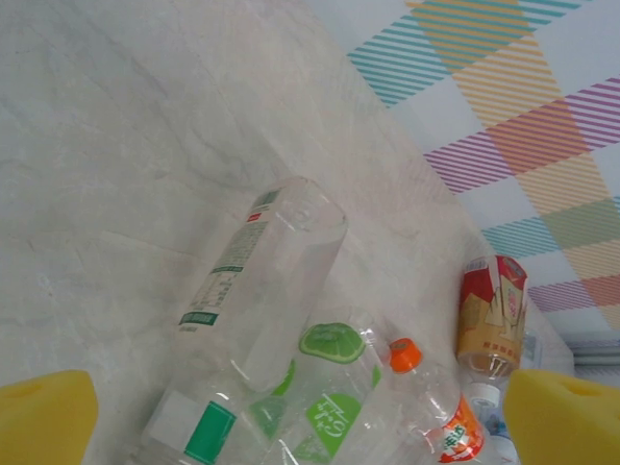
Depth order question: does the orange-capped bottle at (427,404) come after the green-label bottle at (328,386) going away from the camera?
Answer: yes
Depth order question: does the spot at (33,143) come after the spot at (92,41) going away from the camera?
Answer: no
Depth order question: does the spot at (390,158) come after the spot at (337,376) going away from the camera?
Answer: yes
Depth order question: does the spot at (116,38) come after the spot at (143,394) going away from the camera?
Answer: yes
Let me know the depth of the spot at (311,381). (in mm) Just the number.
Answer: 250
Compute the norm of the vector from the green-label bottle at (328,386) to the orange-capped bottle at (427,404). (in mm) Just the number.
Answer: 155
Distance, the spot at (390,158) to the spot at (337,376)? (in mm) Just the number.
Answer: 298
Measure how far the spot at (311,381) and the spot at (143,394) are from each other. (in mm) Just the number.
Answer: 98
